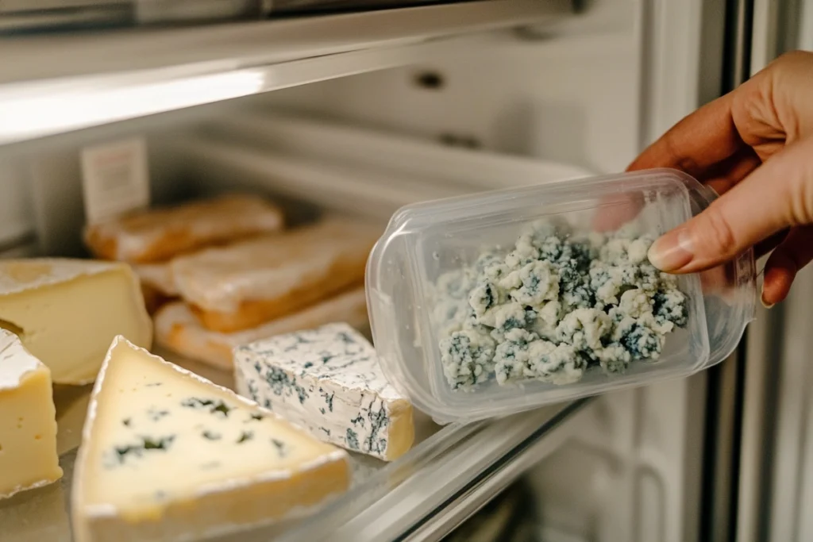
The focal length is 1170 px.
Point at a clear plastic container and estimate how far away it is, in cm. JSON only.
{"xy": [497, 234], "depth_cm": 50.4}
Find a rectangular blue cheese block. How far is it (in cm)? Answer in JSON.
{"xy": [329, 388], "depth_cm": 53.0}
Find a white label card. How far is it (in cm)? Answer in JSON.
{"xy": [114, 178], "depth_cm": 71.9}
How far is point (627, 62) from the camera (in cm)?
57.5
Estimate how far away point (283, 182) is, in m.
0.743
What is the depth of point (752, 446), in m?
0.596
